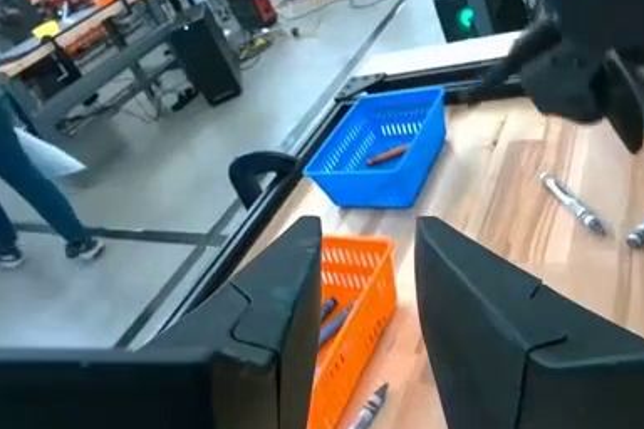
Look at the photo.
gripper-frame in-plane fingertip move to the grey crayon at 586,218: 197 millimeters right, 142 millimeters down.
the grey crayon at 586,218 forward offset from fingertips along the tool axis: 290 millimeters.
